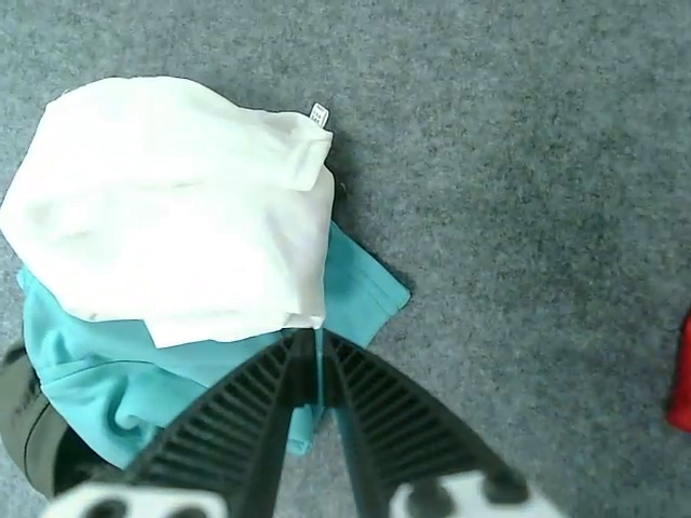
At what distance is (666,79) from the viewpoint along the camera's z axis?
265mm

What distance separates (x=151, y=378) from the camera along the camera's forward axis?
9.41 inches

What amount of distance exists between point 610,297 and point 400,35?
7.25 inches

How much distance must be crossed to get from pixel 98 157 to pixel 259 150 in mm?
70

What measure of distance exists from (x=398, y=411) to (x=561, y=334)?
20.7cm

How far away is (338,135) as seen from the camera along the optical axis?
27.2 centimetres

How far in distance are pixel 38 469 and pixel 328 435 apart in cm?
14.6

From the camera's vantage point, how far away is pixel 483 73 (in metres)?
0.269

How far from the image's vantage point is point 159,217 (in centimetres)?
21.5

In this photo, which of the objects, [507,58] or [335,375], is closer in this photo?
[335,375]

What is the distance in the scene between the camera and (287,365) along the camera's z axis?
116 millimetres

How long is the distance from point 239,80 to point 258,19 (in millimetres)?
35

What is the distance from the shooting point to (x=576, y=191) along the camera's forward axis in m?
0.269

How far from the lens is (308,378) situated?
0.123 m

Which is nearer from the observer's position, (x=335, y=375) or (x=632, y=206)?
(x=335, y=375)

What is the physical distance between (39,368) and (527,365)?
0.250 meters

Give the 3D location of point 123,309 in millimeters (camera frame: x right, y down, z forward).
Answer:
(-94, 24, 217)

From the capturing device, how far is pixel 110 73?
279 mm

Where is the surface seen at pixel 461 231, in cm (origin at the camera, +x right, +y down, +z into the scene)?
(6.9, -1.3, 27.2)

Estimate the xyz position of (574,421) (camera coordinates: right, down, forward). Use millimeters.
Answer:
(132, 92, 273)

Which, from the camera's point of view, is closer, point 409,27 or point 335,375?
point 335,375
